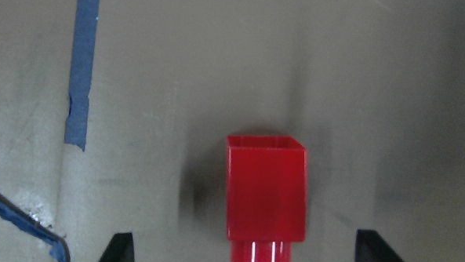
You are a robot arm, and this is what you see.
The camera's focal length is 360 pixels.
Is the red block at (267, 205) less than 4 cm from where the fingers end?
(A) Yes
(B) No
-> A
